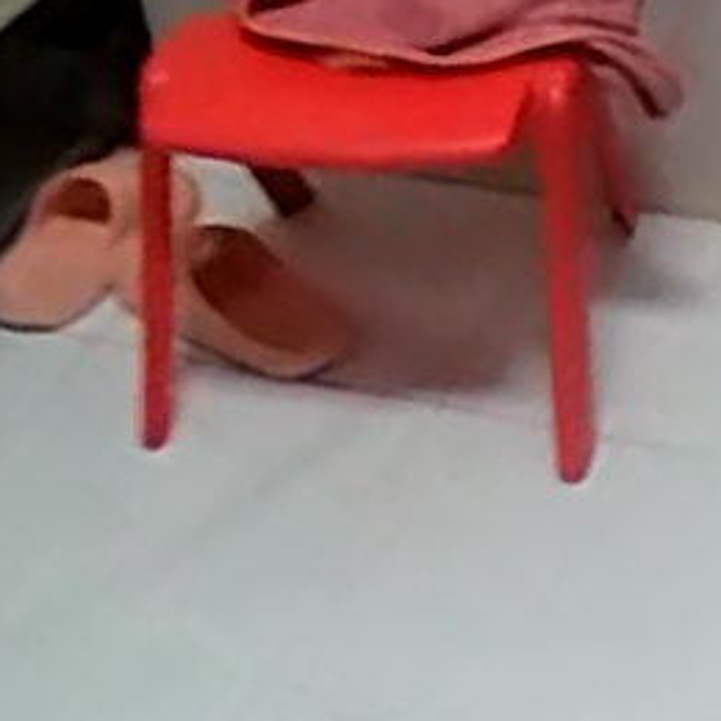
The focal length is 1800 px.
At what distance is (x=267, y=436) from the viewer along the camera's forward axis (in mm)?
1344

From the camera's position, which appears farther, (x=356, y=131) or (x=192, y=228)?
(x=192, y=228)

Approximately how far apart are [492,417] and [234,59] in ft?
1.049

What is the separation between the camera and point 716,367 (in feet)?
4.300

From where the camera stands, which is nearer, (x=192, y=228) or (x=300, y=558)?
(x=300, y=558)

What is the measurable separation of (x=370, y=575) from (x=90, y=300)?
0.412 m

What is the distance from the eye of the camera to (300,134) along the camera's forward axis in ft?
3.895

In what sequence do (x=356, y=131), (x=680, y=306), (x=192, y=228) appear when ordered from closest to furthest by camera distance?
(x=356, y=131) → (x=680, y=306) → (x=192, y=228)

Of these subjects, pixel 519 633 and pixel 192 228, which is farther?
pixel 192 228

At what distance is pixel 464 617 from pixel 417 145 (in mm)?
313

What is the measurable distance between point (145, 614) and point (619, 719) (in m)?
0.321

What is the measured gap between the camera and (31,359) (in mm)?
1429

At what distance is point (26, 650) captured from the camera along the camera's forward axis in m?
1.199

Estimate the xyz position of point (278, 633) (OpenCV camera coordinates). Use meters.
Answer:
(-0.053, 0.179, 1.209)

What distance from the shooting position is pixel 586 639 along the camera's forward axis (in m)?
1.190

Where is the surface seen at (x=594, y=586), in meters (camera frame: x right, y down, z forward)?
(0.158, 0.152, 1.213)

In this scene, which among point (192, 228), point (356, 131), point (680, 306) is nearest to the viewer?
point (356, 131)

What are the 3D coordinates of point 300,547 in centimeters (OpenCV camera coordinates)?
(-4.0, 12.9, 126.0)

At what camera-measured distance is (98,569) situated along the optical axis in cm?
125.3

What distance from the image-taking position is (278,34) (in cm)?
125.3

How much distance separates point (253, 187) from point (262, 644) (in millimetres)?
457

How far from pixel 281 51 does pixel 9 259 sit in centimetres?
36.5

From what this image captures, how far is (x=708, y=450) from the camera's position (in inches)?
50.33
